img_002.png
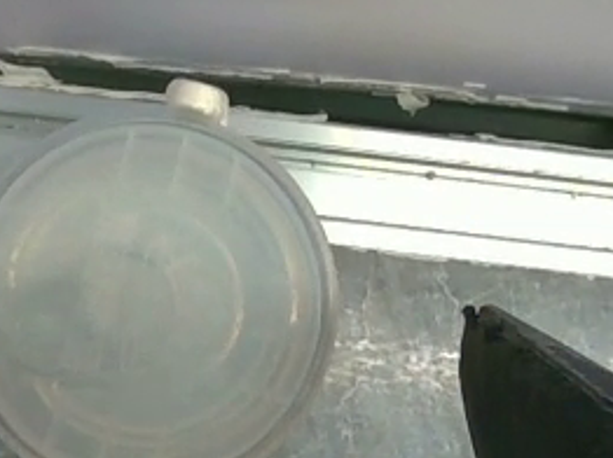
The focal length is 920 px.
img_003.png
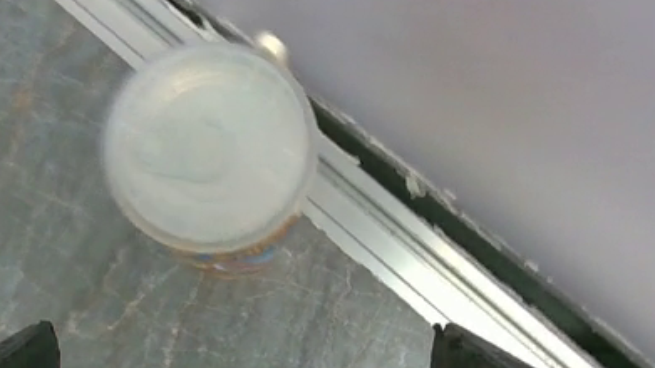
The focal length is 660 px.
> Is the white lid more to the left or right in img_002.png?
left
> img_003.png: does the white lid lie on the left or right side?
left
